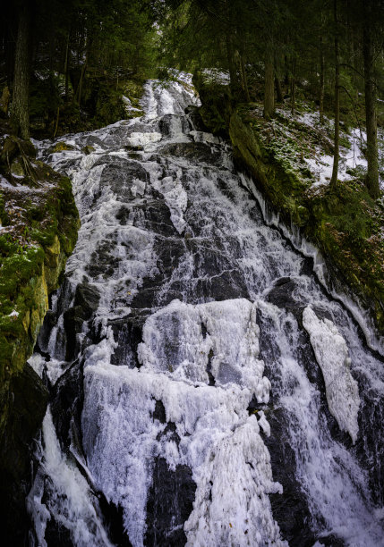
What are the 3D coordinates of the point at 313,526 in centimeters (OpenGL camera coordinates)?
(214, -446, -538)

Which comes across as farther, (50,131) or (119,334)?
(50,131)

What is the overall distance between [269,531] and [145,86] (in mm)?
31197

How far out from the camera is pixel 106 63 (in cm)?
2534

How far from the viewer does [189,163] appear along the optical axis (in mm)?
14109

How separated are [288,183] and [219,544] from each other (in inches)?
355

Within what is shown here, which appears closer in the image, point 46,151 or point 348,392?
point 348,392

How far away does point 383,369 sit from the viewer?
686cm

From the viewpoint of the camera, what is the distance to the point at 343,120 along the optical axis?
15.4 m

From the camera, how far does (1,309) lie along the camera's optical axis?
432 cm

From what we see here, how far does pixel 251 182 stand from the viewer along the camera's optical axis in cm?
1213

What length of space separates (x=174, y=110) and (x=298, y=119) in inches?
628

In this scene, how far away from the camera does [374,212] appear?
348 inches

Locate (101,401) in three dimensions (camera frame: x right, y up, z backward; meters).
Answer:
(-1.77, -2.51, -5.98)

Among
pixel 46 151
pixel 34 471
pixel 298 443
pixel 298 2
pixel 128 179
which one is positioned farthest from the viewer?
pixel 46 151

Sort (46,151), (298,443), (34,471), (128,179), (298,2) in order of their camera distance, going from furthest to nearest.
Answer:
1. (46,151)
2. (128,179)
3. (298,2)
4. (298,443)
5. (34,471)

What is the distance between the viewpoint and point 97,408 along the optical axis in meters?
5.94

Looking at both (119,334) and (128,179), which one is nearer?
(119,334)

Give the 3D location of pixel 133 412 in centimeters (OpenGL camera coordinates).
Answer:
(-113, -270, -594)

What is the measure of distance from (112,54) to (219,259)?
25325mm

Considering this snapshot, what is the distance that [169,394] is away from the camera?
6086 millimetres

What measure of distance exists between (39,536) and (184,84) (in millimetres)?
36126

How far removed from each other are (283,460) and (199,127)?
16.9 m
